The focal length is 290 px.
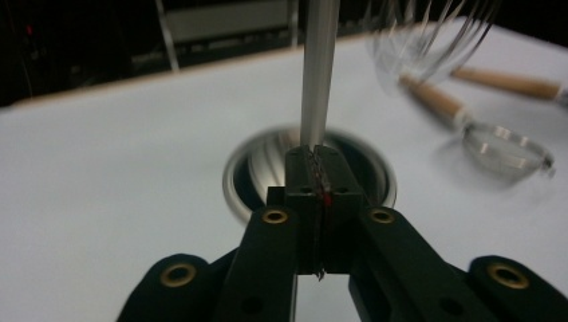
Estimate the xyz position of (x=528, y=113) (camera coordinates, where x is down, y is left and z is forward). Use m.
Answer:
(-0.056, -0.284, 0.335)

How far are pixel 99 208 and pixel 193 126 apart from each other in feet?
0.40

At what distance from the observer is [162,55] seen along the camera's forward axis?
74.94 inches

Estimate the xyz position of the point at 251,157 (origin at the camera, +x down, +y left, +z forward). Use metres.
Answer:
(-0.003, 0.030, 0.263)

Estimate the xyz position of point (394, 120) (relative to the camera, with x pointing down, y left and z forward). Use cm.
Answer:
(-4.6, -12.2, 32.1)

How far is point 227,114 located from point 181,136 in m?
0.06

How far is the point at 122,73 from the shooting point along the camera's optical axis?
155.9cm

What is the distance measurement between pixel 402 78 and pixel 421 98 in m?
0.05

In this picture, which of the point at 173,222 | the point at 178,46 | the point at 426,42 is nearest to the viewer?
the point at 173,222

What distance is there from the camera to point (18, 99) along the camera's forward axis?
1.17m

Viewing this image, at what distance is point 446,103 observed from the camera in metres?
0.30

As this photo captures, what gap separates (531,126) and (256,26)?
1.64 meters

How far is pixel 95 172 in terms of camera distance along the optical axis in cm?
25.6

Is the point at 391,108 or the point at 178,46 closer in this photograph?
the point at 391,108

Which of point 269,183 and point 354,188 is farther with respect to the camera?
point 269,183

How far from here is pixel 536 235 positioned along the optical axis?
209 mm

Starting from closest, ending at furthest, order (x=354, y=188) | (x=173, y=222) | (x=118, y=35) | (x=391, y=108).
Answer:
1. (x=354, y=188)
2. (x=173, y=222)
3. (x=391, y=108)
4. (x=118, y=35)

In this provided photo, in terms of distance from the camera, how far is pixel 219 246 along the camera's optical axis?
0.20 metres

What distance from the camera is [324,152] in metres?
0.11

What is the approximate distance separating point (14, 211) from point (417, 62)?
50.3 centimetres

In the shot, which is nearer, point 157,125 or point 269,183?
point 269,183

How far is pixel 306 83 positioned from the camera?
0.641ft

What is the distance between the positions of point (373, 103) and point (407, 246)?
0.31 meters
